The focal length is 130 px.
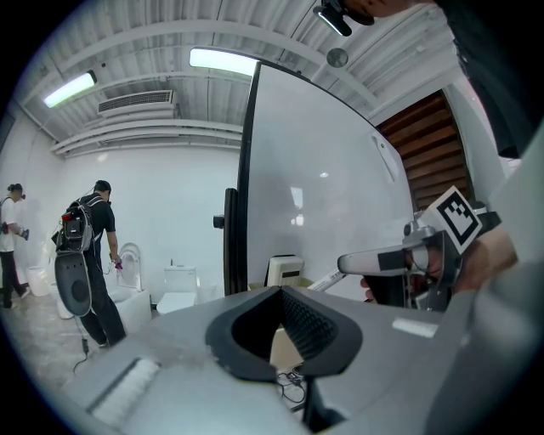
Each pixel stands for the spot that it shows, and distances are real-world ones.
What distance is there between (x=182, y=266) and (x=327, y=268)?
1.680m

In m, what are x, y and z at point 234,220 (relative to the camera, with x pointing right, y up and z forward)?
(-0.069, -0.002, 0.209)

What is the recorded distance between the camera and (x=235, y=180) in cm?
183.3

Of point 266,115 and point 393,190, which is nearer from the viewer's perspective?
point 266,115

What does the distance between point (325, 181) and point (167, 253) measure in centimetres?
195.1

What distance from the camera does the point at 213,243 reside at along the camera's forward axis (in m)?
1.635

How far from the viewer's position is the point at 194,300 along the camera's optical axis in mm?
1045

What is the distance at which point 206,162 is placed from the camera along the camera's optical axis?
1.685m

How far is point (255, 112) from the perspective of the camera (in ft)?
0.856

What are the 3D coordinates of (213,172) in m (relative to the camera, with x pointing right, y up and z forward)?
(-0.900, 0.687, 1.719)

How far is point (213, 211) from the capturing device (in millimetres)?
1679

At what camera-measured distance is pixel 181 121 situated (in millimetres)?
1143

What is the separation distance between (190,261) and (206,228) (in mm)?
498

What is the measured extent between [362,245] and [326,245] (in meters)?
0.164

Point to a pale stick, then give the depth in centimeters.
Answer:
(327, 278), 15.6 centimeters

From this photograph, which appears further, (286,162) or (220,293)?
(220,293)

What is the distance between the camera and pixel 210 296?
1508mm

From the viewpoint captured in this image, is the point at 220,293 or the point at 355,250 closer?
the point at 355,250
